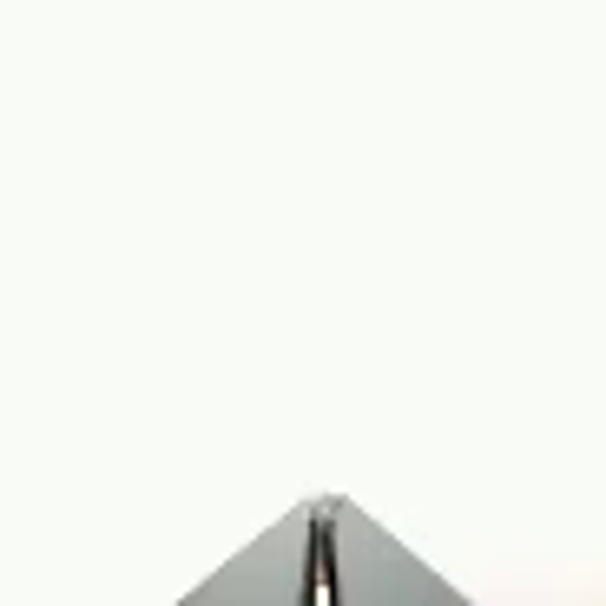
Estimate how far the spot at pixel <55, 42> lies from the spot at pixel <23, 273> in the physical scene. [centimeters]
approx 6.0 centimetres
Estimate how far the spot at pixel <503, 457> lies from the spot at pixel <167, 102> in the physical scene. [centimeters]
approx 13.4 centimetres
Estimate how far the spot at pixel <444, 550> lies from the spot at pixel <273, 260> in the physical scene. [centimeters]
approx 9.2 centimetres
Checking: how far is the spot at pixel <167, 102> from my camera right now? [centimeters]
Maybe 41.5 centimetres.
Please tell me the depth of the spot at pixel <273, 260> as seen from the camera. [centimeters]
42.5 centimetres or so.
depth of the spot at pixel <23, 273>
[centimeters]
Close to 40.7 centimetres.
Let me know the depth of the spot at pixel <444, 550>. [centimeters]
I'd say 43.4 centimetres.
